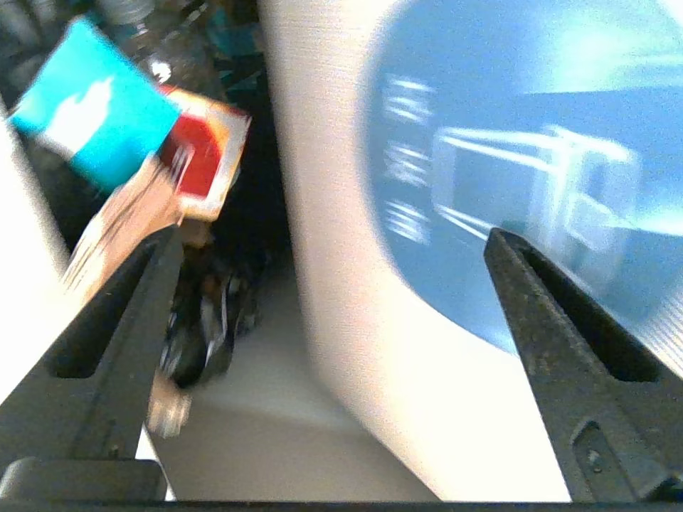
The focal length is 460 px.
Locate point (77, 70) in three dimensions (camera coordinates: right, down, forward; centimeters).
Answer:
(-8.8, -6.2, 14.5)

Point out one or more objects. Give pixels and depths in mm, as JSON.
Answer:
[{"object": "red-and-yellow-edged wrapper", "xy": [203, 161], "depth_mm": 296}]

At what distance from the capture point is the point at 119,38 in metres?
0.239

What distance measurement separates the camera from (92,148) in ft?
0.523

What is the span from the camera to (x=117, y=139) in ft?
0.537

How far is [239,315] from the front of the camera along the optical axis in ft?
0.898

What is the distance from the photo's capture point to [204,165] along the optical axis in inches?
11.79

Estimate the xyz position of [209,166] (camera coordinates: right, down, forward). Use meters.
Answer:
(-0.088, -0.060, 0.300)

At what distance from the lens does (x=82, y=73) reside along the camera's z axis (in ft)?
0.481

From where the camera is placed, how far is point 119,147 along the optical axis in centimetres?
16.6

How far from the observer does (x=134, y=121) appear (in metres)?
0.166
